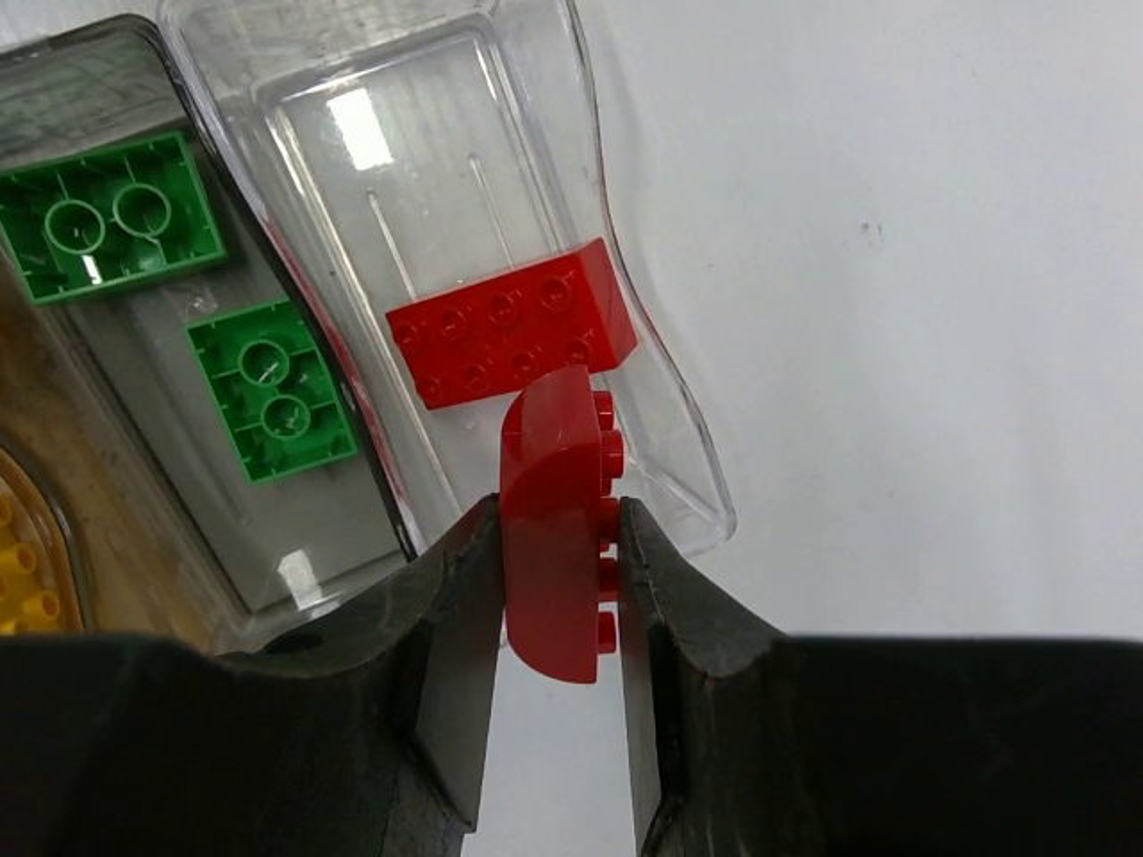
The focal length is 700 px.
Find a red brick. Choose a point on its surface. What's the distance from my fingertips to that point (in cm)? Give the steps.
Where the fingertips would meet: at (560, 512), depth ≈ 14.9 cm
Red brick: at (509, 327), depth ≈ 18.7 cm
Ahead = object depth − fingertip depth = 18.7 − 14.9 = 3.8 cm
Right of the fingertips ≈ -1.5 cm
Down from the fingertips ≈ -4.4 cm
Straight-line distance = √(ahead² + right² + down²) = √(3.8² + (-1.5)² + (-4.4)²) = 6.0 cm
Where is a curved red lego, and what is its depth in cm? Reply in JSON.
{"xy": [552, 552], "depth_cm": 13.7}
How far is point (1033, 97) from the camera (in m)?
0.251
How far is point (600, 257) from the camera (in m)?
0.186
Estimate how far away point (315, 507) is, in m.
0.229
